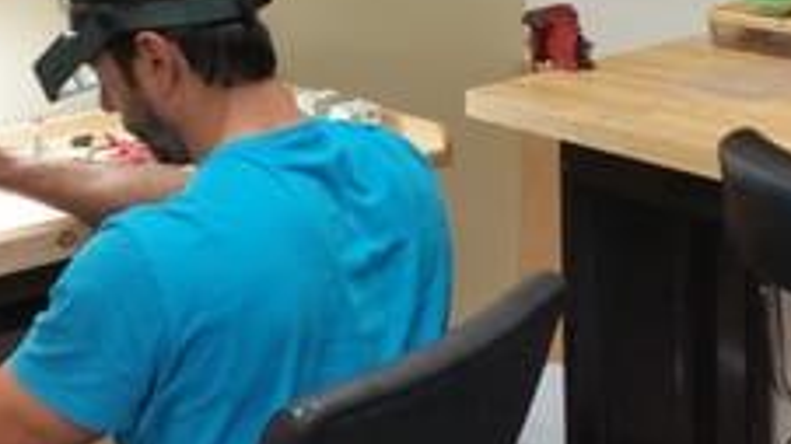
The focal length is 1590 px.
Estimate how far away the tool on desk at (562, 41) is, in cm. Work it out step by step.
Edges: (527, 45), (593, 45)
True size ≈ 10.3 cm
Size in pixels = 593 − 527 = 66 px
Distance = focal length × true size ÷ size in pixels = 1590 × 10.3 ÷ 66 = 248.1 cm
